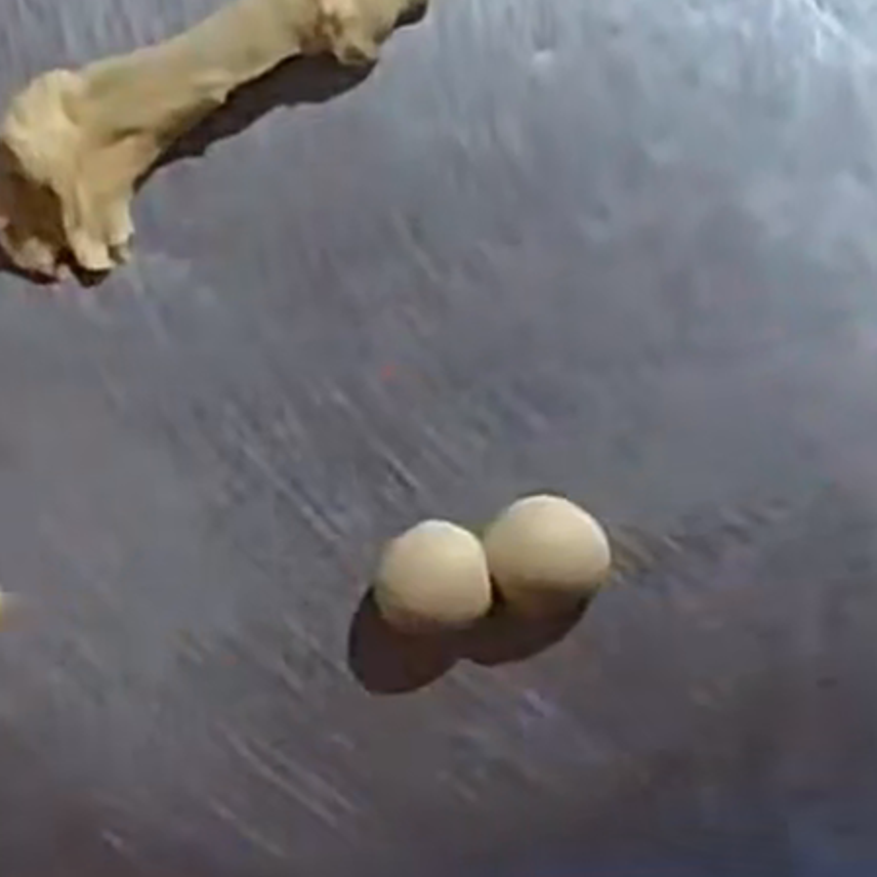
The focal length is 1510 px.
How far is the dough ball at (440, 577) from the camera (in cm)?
55.4
